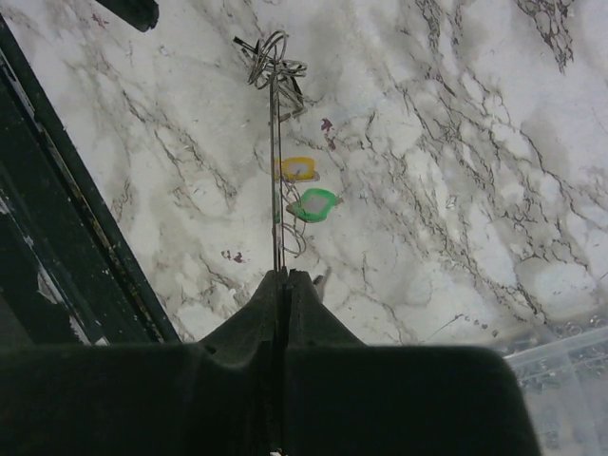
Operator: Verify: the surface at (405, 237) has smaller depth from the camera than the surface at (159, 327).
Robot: Yes.
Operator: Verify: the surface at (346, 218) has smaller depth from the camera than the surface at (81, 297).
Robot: Yes.
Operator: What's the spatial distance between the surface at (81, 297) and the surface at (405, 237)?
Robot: Around 31.5 centimetres.
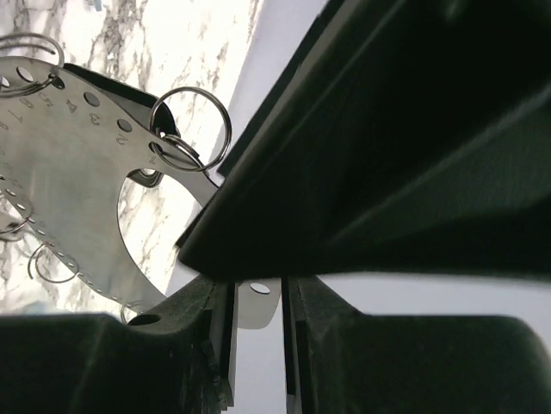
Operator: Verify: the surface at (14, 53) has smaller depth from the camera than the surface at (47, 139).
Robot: No.
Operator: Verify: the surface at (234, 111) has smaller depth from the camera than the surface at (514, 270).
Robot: No.
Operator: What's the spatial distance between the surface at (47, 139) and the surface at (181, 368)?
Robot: Around 9.4 centimetres.
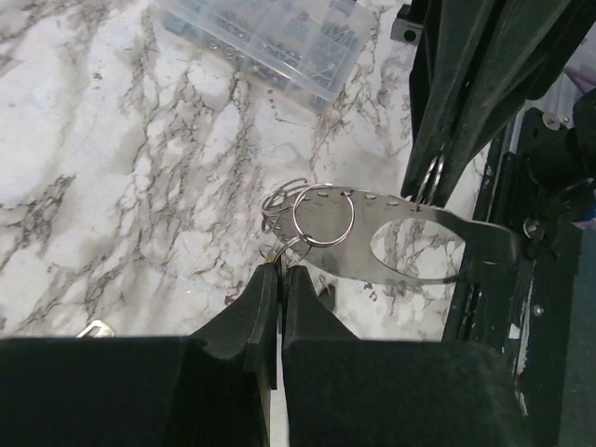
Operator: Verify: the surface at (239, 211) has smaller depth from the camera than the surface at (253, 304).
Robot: No.
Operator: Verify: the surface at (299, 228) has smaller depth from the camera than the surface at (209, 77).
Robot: Yes.
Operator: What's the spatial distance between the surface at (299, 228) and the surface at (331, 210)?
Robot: Around 1.6 centimetres.
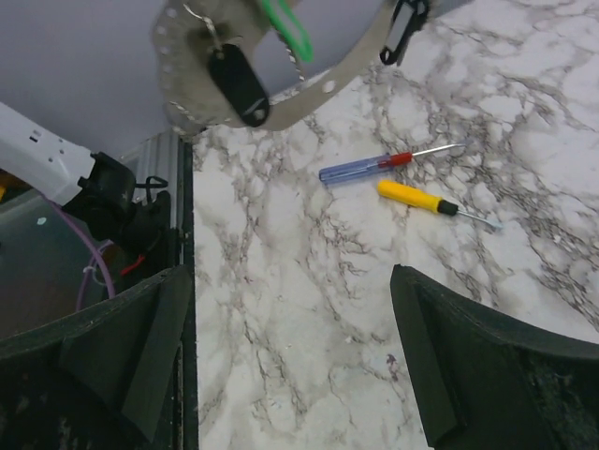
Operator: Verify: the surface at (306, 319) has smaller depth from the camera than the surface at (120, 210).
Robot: Yes.
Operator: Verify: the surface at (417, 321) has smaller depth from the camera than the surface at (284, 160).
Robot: Yes.
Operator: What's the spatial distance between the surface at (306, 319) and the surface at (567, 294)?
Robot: Around 24.5 centimetres.
